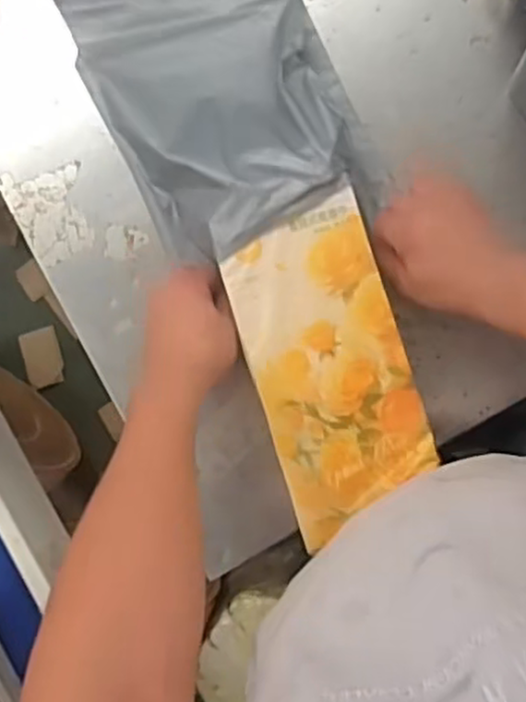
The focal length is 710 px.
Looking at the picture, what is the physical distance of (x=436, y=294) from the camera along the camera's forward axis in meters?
0.58

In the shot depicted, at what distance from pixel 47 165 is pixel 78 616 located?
18.68 inches

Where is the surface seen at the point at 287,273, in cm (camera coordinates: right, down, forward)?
(2.1, -6.9, 60.5)

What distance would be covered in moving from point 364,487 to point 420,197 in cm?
25.5

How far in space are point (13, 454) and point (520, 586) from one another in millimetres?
834

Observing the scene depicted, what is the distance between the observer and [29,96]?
0.75 m

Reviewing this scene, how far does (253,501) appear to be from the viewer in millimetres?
710

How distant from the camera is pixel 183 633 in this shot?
0.47 metres

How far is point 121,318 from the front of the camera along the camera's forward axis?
72.5 centimetres

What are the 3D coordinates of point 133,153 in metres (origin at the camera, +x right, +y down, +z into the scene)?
(-0.128, -0.197, 0.688)

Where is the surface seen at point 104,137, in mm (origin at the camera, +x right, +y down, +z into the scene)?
(-166, -226, 730)

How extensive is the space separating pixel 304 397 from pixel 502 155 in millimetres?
311

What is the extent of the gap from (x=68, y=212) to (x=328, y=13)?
0.34 meters

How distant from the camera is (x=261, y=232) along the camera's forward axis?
0.61m

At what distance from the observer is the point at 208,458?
72.2cm

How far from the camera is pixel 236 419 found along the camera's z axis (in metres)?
0.72

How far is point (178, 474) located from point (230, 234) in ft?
0.68

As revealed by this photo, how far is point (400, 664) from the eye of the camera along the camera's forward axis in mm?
307
